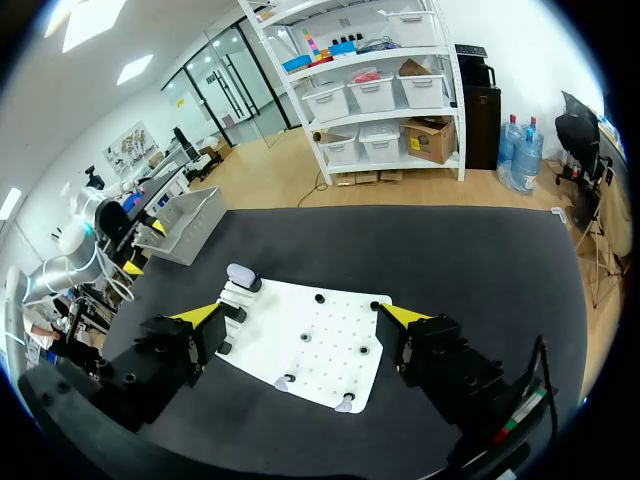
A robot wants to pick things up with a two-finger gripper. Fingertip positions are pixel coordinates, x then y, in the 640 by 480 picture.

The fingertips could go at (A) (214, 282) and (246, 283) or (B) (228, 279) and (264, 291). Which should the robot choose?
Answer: B

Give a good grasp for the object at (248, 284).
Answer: [[240, 293], [254, 269]]

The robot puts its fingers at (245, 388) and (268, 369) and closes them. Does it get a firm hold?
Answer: No

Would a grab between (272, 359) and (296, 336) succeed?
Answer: No

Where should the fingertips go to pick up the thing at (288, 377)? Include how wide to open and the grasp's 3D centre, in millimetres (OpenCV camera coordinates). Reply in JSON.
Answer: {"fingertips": [[285, 359], [292, 408]], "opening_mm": 69, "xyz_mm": [-23, 188, 215]}

